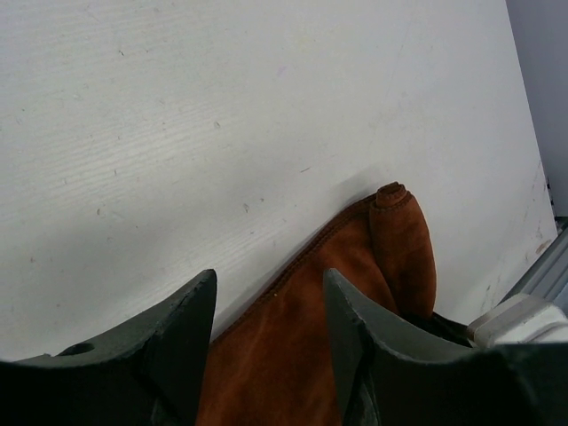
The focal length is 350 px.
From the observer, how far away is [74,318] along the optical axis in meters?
0.21

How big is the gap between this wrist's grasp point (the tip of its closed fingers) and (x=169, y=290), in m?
0.12

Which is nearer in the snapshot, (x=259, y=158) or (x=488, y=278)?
(x=259, y=158)

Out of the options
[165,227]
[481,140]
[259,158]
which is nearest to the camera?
[165,227]

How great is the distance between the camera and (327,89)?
12.10 inches

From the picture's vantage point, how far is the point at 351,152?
321 millimetres

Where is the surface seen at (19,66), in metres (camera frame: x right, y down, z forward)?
(-0.154, -0.085, 0.195)

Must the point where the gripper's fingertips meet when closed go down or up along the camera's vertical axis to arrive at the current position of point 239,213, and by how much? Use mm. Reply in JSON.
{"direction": "up", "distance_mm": 26}

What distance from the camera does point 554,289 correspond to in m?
0.52

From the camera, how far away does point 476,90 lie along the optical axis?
0.42m

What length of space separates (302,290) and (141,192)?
0.14 m

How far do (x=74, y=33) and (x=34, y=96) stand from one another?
1.82 inches

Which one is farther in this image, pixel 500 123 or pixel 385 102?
pixel 500 123

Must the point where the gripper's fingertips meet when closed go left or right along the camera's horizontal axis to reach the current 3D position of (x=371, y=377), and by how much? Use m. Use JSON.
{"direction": "right", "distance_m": 0.025}

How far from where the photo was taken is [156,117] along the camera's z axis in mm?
233

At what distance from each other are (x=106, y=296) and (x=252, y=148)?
14.6 centimetres

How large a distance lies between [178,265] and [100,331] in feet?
0.20

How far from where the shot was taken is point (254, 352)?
0.843 ft

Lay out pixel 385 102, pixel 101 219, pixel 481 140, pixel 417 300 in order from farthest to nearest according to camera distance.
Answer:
1. pixel 481 140
2. pixel 385 102
3. pixel 417 300
4. pixel 101 219

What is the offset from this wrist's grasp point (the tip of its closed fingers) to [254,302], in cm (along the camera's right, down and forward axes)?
(-2.0, 4.3, 12.3)

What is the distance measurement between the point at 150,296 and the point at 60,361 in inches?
7.32

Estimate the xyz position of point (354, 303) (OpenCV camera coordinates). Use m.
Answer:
(0.019, 0.026, 0.102)

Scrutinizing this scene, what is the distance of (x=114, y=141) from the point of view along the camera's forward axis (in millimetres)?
220

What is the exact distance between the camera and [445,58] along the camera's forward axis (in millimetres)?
392

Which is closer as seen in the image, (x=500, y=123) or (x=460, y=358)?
(x=460, y=358)

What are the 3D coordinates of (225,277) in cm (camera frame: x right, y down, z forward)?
(-4.8, 4.6, 25.9)

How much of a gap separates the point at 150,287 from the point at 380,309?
18.1 centimetres
